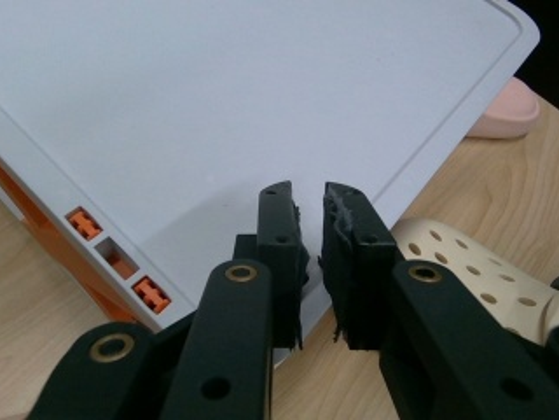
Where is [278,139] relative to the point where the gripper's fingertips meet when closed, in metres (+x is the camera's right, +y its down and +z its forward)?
(-0.008, -0.024, 0.008)

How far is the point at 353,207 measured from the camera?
8.8cm

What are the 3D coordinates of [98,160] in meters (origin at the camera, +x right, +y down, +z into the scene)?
(-0.047, -0.013, 0.097)

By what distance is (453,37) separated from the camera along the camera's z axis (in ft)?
0.608

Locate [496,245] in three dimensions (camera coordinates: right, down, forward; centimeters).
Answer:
(19.9, 3.3, 35.0)

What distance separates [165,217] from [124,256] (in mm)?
13

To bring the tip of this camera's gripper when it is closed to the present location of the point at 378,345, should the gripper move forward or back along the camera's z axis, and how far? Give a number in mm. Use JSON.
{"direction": "back", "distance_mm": 28}

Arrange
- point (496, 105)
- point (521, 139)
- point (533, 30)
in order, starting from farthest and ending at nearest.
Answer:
point (521, 139), point (496, 105), point (533, 30)

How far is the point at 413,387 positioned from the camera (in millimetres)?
69

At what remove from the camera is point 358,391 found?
26.0 cm

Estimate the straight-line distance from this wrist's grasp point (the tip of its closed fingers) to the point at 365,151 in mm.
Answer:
34

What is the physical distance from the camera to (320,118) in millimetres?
132

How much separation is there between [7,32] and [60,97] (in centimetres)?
3.2

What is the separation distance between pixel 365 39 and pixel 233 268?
138 millimetres

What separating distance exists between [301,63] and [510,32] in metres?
0.130

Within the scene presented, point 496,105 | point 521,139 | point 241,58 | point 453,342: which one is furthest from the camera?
point 521,139

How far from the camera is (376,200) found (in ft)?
0.365

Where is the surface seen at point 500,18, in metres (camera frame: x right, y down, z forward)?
(0.119, -0.103, 0.206)

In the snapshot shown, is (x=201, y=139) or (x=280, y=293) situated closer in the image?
(x=280, y=293)

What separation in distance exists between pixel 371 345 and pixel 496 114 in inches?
15.70

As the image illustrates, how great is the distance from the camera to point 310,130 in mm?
126

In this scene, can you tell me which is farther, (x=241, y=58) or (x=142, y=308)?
(x=241, y=58)

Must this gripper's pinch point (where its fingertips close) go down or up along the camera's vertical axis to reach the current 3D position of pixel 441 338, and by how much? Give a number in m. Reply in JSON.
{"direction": "down", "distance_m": 0.017}

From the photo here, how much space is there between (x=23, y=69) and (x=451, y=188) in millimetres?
360

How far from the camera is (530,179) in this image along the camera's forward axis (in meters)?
0.405

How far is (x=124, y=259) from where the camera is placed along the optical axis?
0.092 meters
